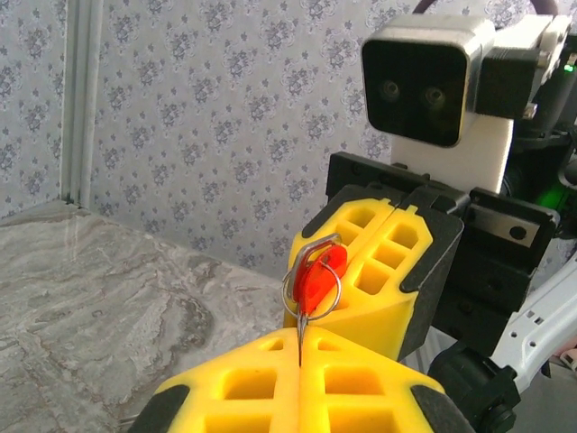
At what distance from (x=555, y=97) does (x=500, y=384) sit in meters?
0.299

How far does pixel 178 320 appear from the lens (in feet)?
1.693

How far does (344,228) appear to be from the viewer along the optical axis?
0.139 m

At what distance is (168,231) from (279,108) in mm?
371

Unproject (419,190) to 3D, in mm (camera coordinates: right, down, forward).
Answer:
(52, -11, 146)

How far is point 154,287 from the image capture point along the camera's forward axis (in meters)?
0.569

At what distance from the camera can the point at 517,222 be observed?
0.142 meters

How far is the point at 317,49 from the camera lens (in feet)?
2.030

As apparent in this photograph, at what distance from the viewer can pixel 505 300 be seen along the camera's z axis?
0.487 feet

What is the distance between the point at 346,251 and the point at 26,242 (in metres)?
0.648

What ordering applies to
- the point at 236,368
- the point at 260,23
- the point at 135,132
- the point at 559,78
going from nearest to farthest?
the point at 236,368
the point at 559,78
the point at 260,23
the point at 135,132

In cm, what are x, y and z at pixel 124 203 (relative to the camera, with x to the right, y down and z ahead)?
(-37.8, -3.1, 79.3)

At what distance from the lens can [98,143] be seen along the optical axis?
0.757 metres

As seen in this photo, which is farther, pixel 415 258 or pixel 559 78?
pixel 559 78

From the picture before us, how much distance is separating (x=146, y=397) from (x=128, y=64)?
1.978 ft

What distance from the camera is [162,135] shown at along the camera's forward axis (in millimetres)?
724

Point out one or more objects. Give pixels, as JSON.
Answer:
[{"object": "keyring", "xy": [311, 282]}]

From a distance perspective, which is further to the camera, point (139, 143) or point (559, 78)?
point (139, 143)
